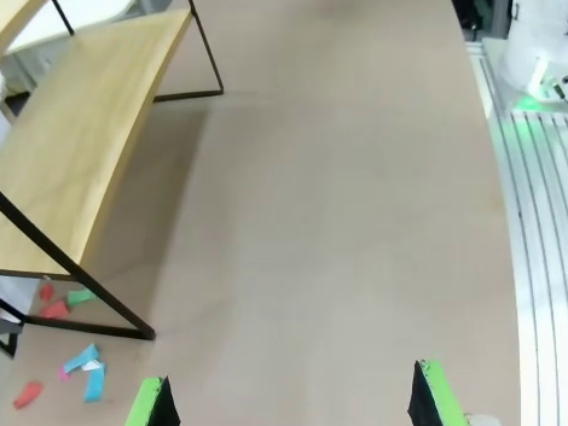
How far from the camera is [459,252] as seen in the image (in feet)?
1.52

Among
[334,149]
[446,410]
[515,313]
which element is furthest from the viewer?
[334,149]

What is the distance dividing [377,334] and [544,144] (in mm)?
536

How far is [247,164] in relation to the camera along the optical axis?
58.5 cm

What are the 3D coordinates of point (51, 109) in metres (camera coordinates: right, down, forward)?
(-0.283, -0.133, 0.479)

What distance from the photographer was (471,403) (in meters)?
0.37

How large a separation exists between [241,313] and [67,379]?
0.23 metres

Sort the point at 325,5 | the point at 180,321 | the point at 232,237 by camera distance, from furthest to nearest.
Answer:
the point at 325,5 → the point at 232,237 → the point at 180,321

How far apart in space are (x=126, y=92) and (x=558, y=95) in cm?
76.3

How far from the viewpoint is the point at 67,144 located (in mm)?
432

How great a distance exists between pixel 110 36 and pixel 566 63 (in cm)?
80.4

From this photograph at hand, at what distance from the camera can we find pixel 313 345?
0.43 metres

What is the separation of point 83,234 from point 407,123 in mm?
436

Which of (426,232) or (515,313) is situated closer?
(515,313)

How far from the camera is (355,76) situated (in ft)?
2.14

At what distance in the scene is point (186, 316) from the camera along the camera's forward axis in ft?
1.55

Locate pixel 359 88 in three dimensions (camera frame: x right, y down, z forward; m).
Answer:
(0.114, -0.188, 0.637)

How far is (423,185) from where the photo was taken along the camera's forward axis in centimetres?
52.1

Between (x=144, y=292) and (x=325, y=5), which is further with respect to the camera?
(x=325, y=5)

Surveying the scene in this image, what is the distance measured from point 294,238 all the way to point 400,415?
0.23 meters

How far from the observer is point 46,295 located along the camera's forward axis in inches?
20.48

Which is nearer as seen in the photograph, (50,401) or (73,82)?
(50,401)

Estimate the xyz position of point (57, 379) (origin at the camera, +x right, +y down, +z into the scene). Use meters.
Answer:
(-0.271, 0.196, 0.449)
